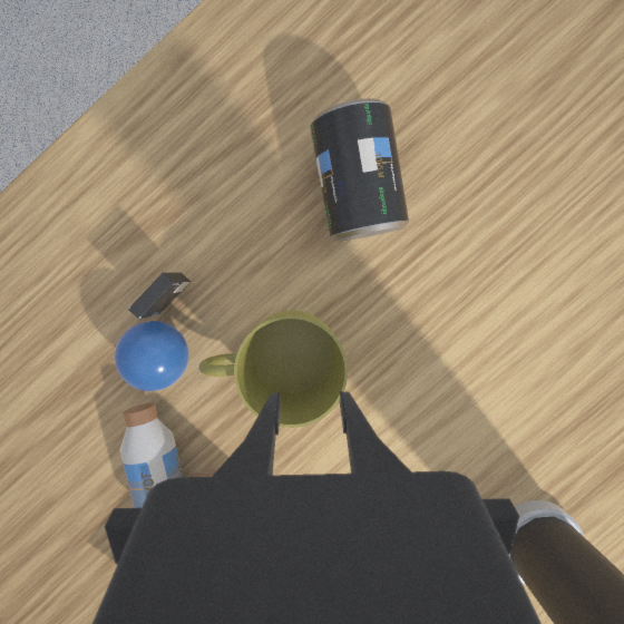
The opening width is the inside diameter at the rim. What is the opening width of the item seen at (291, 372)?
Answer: ~3.5 inches
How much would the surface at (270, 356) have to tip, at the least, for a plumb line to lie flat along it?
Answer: ~90°
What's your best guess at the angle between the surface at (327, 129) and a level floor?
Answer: ~45°
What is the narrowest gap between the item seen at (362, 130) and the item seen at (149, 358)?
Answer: ~6.7 inches
